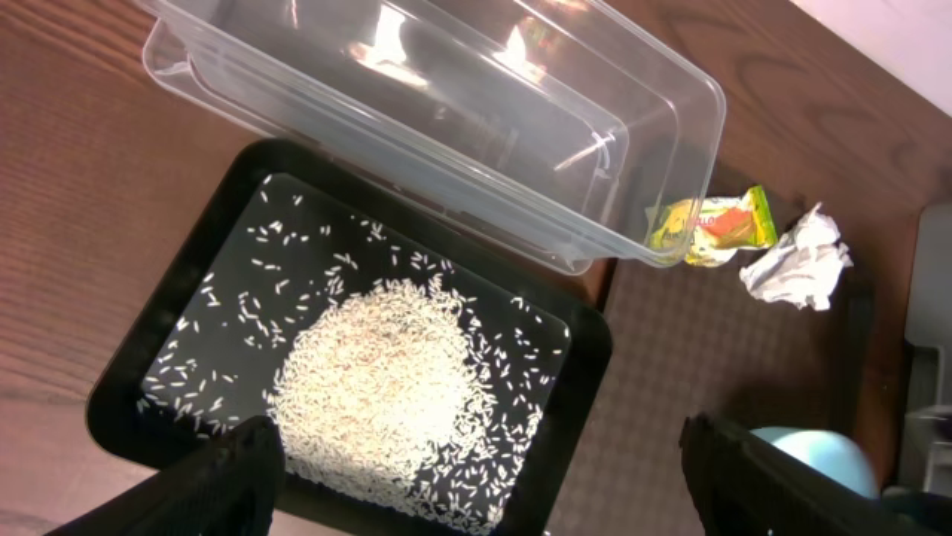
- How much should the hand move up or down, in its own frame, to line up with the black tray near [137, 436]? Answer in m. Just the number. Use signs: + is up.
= -0.129
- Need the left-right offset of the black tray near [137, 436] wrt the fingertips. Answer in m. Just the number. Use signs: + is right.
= -0.190
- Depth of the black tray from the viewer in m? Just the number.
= 0.266
